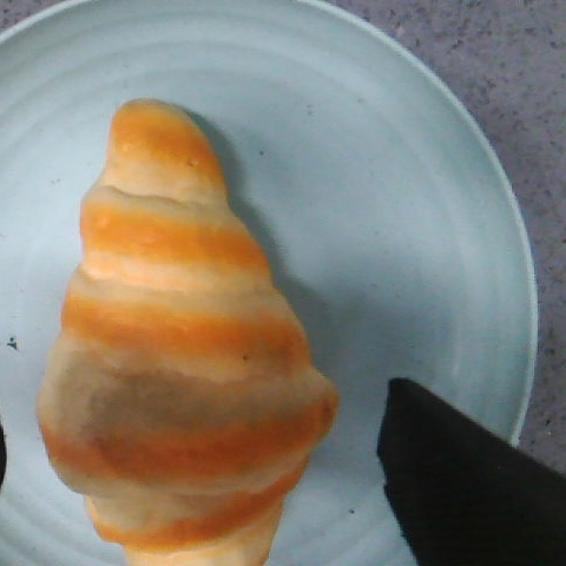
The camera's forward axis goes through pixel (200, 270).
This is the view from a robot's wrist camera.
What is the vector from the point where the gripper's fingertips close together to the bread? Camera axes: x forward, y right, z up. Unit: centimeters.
(2.8, -0.4, -0.2)
